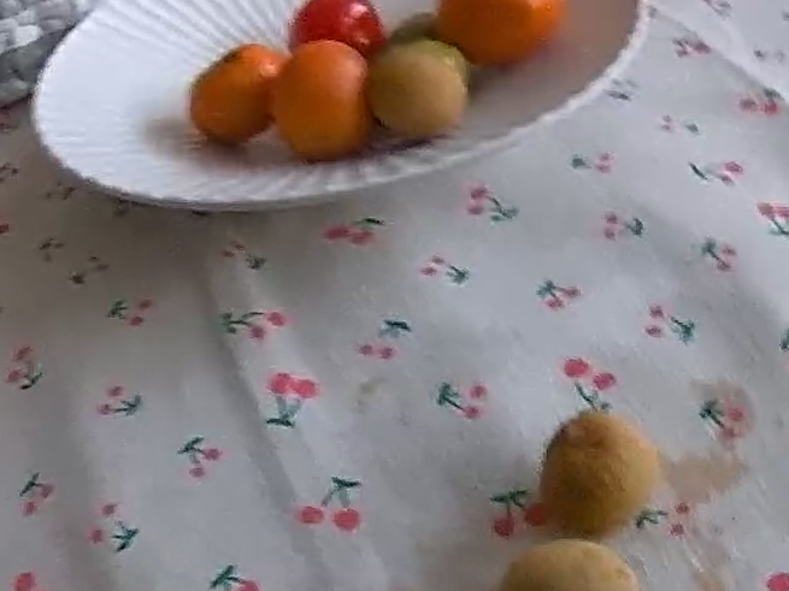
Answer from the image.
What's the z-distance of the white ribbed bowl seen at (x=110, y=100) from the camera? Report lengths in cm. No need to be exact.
The camera is 28 centimeters from the white ribbed bowl seen at (x=110, y=100).
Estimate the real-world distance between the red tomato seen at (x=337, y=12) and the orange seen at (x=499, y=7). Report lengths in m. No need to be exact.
About 0.06 meters, straight-line.
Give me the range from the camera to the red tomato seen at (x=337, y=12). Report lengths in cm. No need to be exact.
Somewhere near 29 centimeters.
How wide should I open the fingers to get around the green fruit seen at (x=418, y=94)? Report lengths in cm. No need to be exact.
About 3 centimeters across.
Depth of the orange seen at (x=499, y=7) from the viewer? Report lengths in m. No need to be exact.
Its depth is about 0.27 meters.
